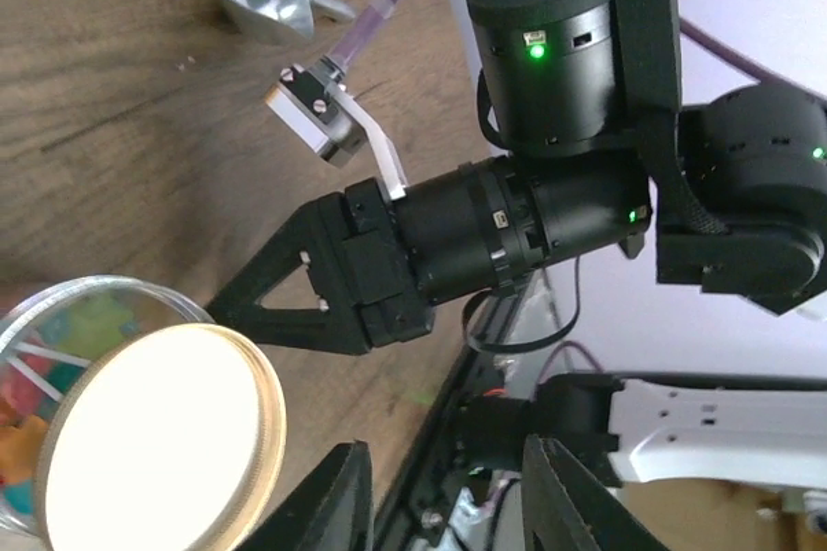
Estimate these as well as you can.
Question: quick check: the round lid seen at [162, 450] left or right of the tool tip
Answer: left

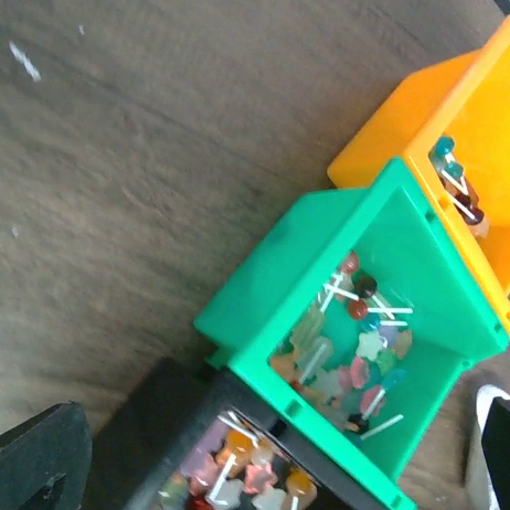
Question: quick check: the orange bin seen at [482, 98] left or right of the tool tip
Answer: right

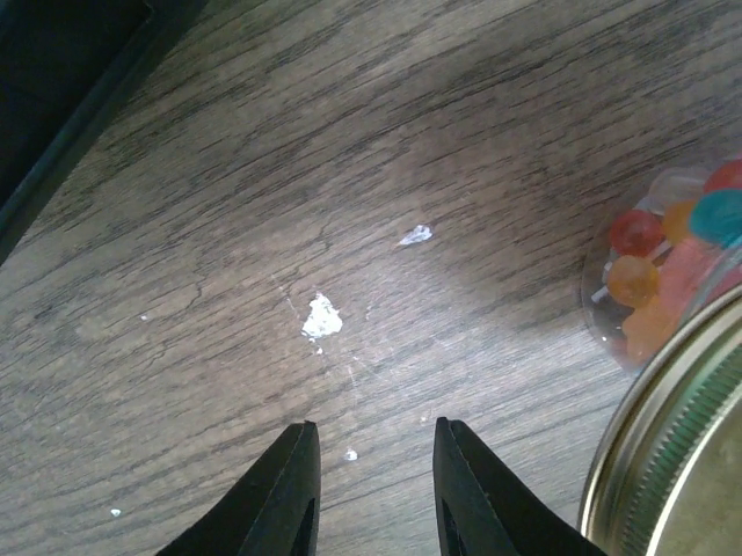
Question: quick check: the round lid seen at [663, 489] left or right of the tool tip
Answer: right

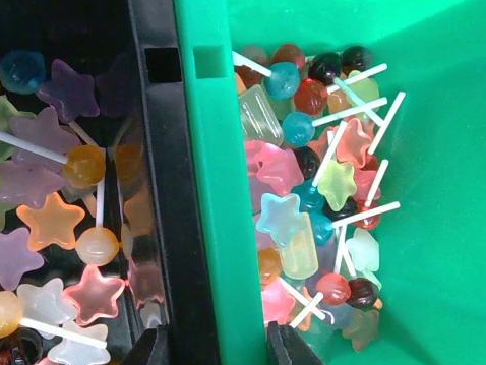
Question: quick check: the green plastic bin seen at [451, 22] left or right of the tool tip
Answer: right

